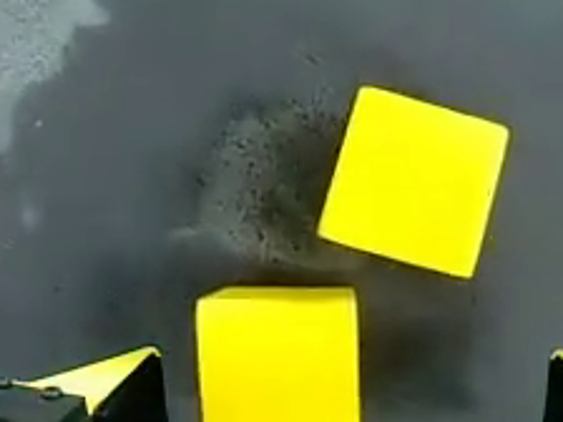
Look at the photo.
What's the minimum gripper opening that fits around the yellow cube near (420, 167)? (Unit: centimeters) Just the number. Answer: 3.0
